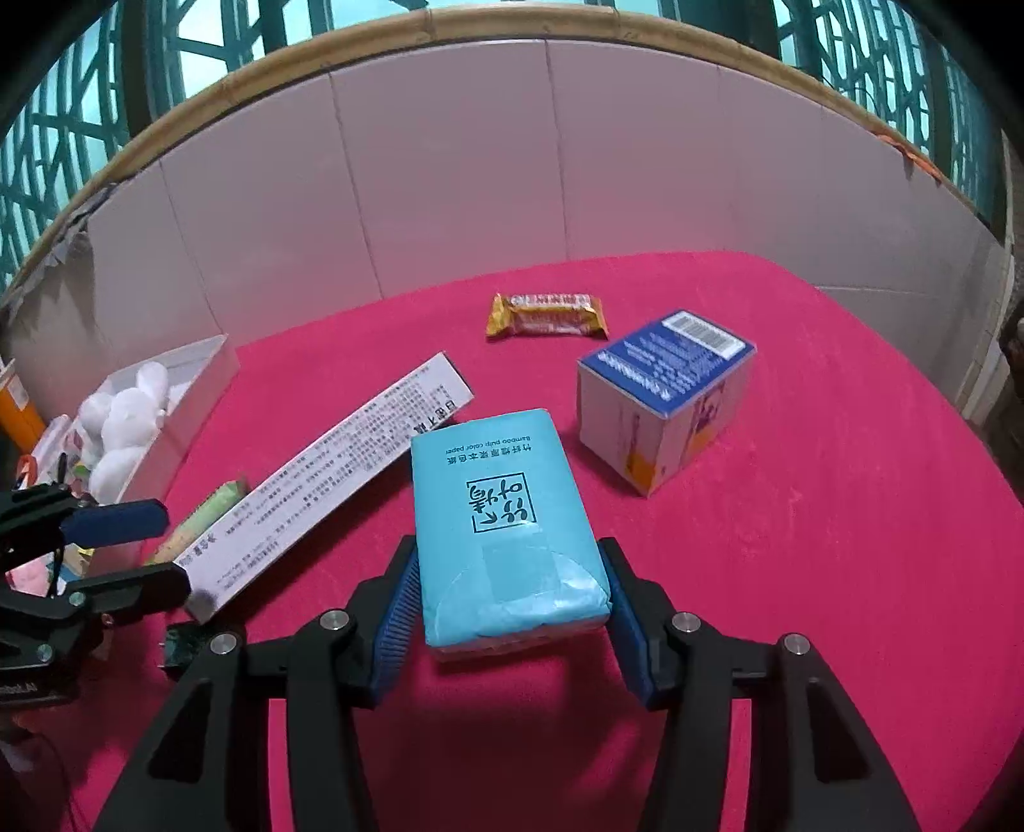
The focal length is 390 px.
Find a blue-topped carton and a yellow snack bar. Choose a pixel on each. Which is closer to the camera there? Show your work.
Blue-topped carton: pixel (666, 397), depth ≈ 14.3 cm
Yellow snack bar: pixel (546, 312), depth ≈ 26.5 cm
Compare the depths: 14.3 < 26.5
Closer: blue-topped carton
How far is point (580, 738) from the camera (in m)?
0.10
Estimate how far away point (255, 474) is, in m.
0.21
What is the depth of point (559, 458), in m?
0.12
